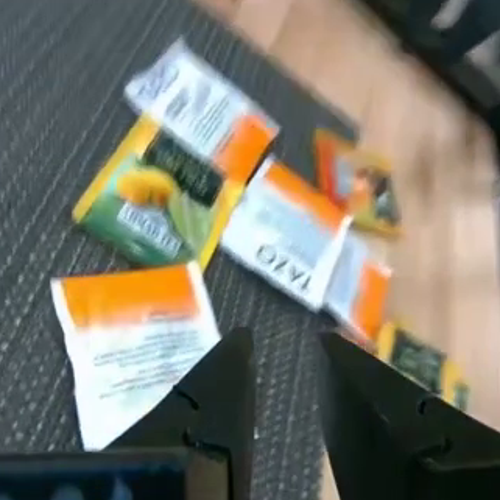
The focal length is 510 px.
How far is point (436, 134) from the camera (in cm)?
46.9
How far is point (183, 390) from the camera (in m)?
0.076
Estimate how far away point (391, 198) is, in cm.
37.4
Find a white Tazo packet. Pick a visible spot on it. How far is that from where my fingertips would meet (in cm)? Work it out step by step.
Where the fingertips would meet: at (292, 351), depth ≈ 11.0 cm
White Tazo packet: at (288, 226), depth ≈ 28.7 cm
Forward = object depth − fingertip depth = 28.7 − 11.0 = 17.7 cm
Right of the fingertips ≈ 1.4 cm
Down from the fingertips ≈ -4.0 cm
Total distance = √(forward² + right² + down²) = √(17.7² + 1.4² + (-4.0)²) = 18.2 cm
